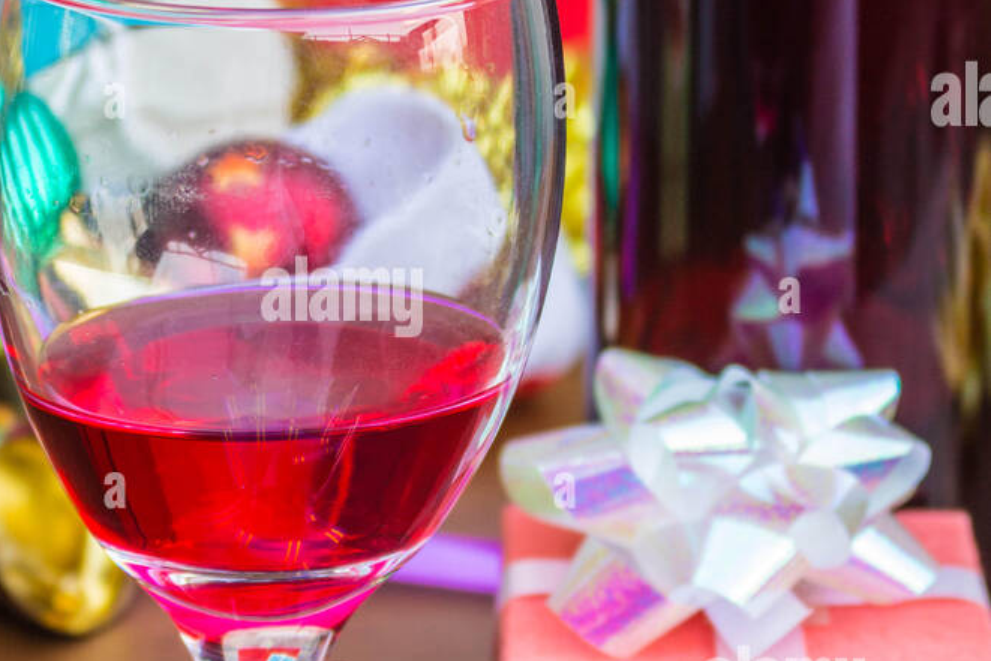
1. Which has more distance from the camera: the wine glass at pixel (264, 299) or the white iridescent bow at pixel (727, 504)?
white iridescent bow
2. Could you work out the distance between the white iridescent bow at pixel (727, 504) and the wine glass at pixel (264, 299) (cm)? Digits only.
9.8
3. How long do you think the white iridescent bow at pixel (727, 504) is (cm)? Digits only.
5.4
